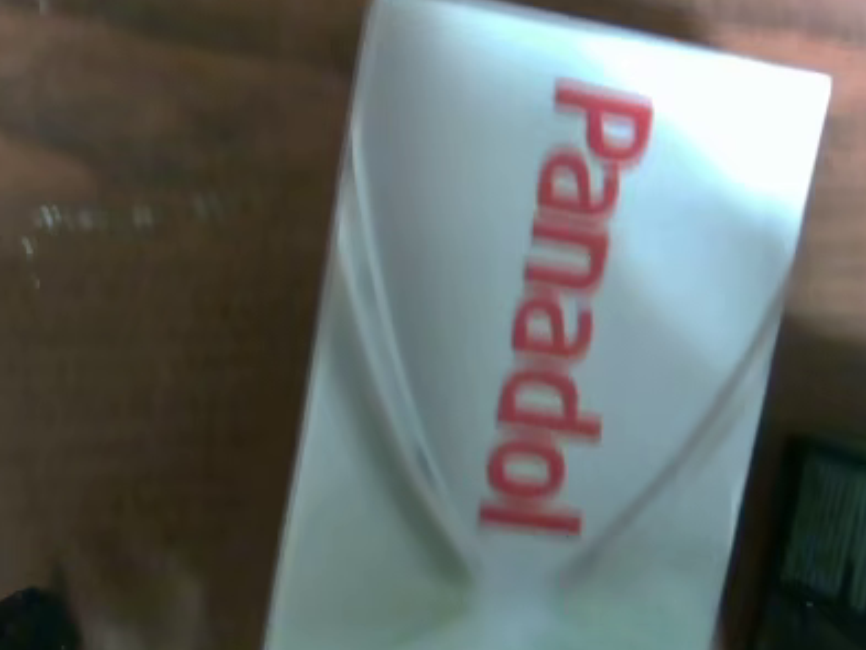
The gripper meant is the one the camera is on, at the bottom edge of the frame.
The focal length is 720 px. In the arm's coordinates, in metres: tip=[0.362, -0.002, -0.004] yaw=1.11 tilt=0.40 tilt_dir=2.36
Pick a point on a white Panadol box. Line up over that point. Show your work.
White Panadol box: at (580, 155)
Spot straight below the gripper: (390, 623)
Offset right in the picture ≈ 0.016 m
Offset up in the picture ≈ 0.057 m
Picture right, in the arm's axes = (cos(yaw), sin(yaw)) = (cos(1.11), sin(1.11)) = (0.445, 0.896)
Picture up, in the arm's axes = (-sin(yaw), cos(yaw)) = (-0.896, 0.445)
Move = offset right × picture right + offset up × picture up = 0.016 × (0.445, 0.896) + 0.057 × (-0.896, 0.445) = (-0.044, 0.040) m
New position = tip + move = (0.362, -0.002) + (-0.044, 0.040) = (0.318, 0.038) m
Distance to move = √((-0.044)² + 0.040²) = 0.059 m
Lined up already (within 0.02 m)? 0.059 ≥ 0.02, so no
